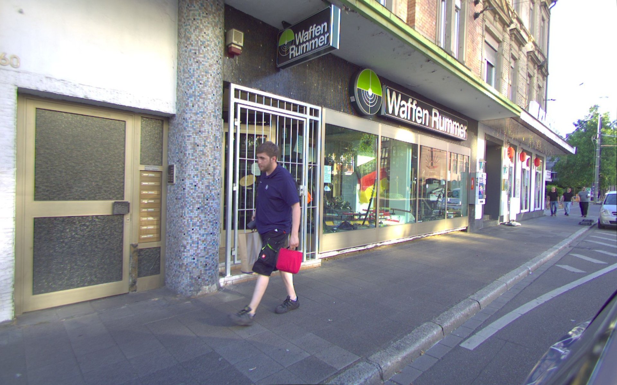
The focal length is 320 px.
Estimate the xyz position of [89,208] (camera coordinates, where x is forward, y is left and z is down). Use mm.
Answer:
(3697, 2485, 214)

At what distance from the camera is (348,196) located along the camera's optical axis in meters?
7.96

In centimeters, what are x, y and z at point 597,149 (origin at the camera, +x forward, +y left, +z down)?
(4847, -4452, -574)

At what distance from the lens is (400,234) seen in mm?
7367

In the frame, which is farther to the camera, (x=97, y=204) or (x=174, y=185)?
(x=174, y=185)

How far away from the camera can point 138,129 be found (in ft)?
13.2

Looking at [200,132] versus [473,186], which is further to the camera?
[473,186]

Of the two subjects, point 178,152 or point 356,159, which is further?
point 356,159

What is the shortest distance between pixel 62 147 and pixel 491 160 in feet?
47.1

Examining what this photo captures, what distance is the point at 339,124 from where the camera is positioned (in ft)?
19.1

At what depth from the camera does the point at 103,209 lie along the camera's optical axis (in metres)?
3.80

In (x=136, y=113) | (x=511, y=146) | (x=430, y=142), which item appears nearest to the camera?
(x=136, y=113)

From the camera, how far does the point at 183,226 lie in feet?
13.0

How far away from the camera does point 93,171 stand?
3.69m

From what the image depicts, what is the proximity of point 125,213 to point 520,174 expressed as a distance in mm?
16556

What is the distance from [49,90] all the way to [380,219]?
6515 mm

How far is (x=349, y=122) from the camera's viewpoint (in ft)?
19.8

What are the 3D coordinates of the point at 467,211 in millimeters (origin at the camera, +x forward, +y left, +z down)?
(10498, -5356, 708)

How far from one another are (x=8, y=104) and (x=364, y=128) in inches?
208

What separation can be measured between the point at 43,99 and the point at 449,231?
9.99 m

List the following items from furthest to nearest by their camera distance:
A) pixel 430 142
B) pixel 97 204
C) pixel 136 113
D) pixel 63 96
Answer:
1. pixel 430 142
2. pixel 136 113
3. pixel 97 204
4. pixel 63 96

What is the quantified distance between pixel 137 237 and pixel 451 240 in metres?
7.58

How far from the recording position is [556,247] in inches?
318
